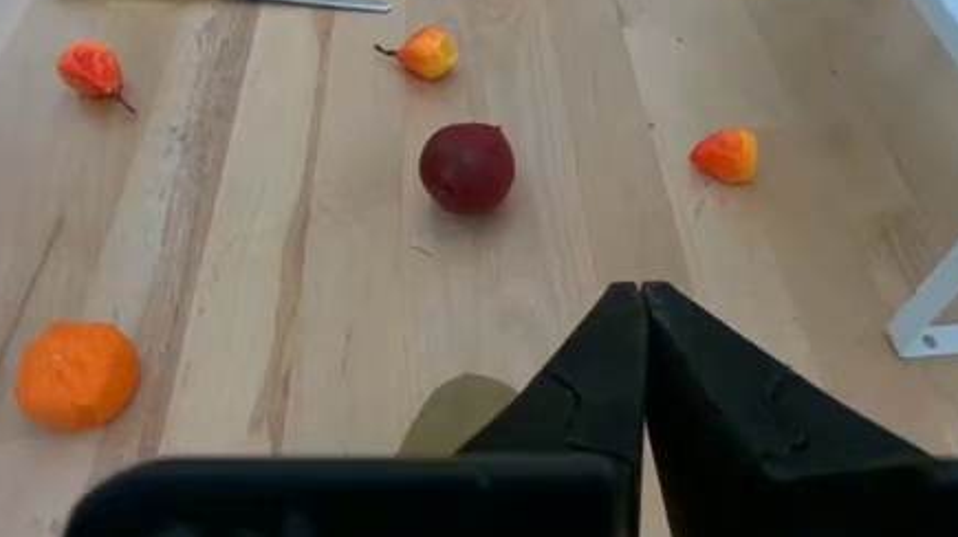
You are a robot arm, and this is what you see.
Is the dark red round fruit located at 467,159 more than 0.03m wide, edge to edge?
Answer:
yes
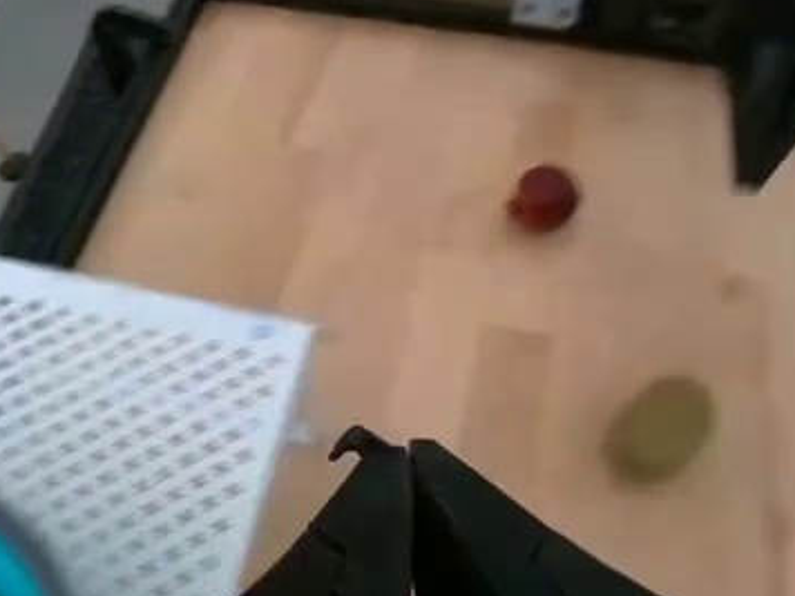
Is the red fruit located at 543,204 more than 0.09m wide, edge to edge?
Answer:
no
